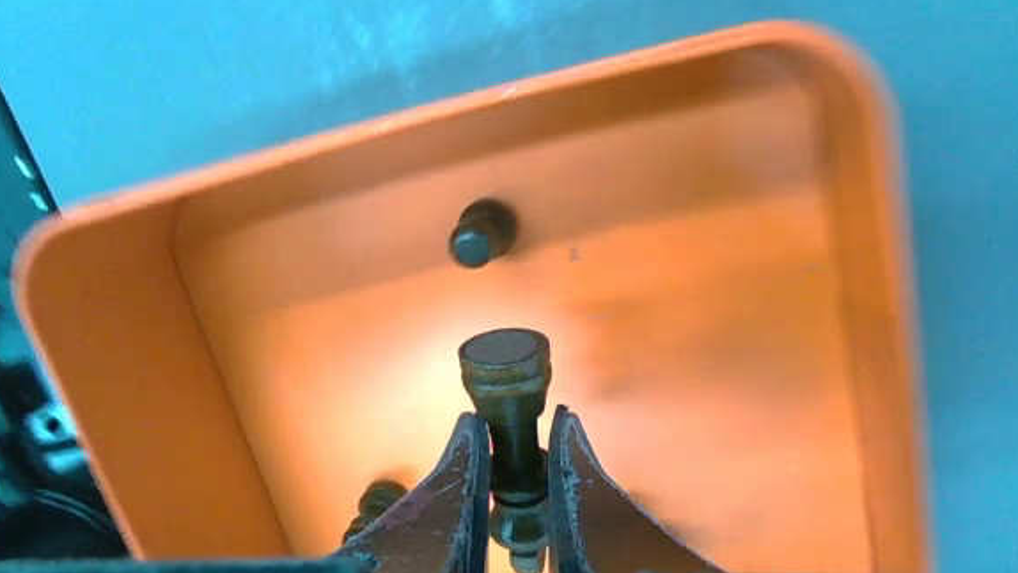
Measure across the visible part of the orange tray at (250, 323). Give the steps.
True size: about 18.9 cm
Edges: (36, 343), (912, 294)
Size in the image = sqrt((912 - 36)^2 + (343 - 294)^2) = 877 px
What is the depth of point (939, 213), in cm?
17.7
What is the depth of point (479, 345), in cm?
13.9
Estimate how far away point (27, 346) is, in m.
0.216
